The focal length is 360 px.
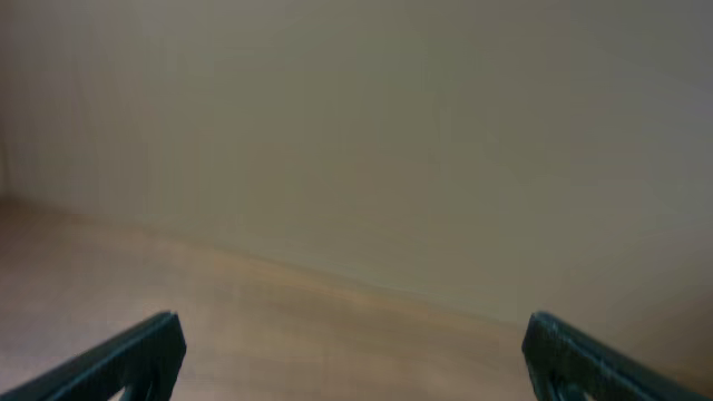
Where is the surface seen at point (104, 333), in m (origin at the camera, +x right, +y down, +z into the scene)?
(-0.328, 0.171, 0.462)

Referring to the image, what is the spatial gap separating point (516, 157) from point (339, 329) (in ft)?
1.262

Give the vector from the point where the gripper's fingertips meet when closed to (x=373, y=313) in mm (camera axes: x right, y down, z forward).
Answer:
(28, 161, 535)

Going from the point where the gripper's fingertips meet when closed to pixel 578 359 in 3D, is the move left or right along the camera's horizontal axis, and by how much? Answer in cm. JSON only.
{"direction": "right", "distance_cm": 4.6}

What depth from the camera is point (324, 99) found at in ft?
1.699

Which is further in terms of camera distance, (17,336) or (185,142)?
(185,142)

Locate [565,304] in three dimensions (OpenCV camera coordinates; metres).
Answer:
(0.398, 0.198, 0.689)

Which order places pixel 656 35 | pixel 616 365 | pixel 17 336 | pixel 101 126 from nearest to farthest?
pixel 616 365 < pixel 17 336 < pixel 656 35 < pixel 101 126

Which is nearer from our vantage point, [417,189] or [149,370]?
[149,370]

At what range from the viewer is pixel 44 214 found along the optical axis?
602 millimetres

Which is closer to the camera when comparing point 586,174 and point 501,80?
point 501,80

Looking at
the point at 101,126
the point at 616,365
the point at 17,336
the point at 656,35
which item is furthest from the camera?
the point at 101,126

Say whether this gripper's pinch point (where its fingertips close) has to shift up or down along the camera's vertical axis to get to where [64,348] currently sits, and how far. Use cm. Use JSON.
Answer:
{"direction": "down", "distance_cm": 14.4}

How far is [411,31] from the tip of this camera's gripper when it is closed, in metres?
0.458

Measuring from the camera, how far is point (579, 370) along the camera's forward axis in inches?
2.89

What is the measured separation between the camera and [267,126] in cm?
54.1

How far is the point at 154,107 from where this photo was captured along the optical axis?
53.5cm

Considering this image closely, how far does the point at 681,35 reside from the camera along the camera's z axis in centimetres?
45.9

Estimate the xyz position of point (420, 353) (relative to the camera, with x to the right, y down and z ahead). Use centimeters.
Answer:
(10.1, 24.6, 58.3)

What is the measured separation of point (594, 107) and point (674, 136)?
0.441 ft

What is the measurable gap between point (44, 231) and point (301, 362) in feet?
1.523

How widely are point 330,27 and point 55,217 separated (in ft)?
1.824

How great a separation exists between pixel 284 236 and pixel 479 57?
41.8 cm

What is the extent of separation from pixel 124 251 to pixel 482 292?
63.2 centimetres

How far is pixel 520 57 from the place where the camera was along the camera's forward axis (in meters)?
0.479

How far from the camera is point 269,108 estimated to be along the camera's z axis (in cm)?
52.7

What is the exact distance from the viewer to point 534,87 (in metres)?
0.496
